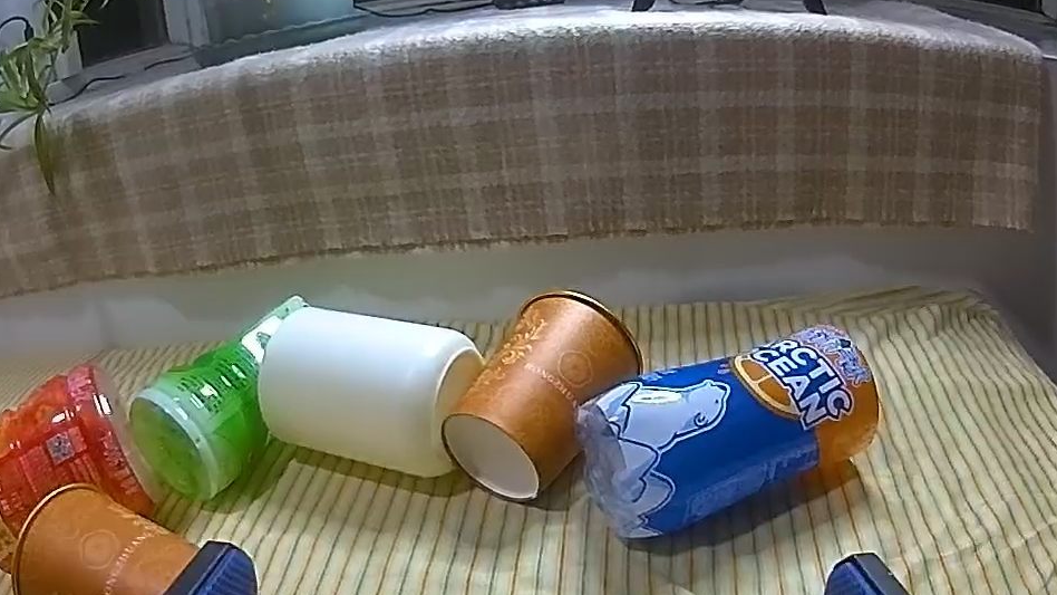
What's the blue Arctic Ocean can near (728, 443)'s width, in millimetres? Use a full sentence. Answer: Edge to edge, the blue Arctic Ocean can near (728, 443) spans 62 millimetres.
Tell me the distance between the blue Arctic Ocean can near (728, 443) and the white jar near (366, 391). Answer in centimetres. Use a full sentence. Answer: Measured in 3D, the distance from the blue Arctic Ocean can near (728, 443) to the white jar near (366, 391) is 16.1 centimetres.
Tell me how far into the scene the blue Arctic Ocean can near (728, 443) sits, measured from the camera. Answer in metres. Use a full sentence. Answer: The range from the camera to the blue Arctic Ocean can near (728, 443) is 0.262 metres.
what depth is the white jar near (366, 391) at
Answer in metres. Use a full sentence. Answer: The z-distance from the camera to the white jar near (366, 391) is 0.307 metres.
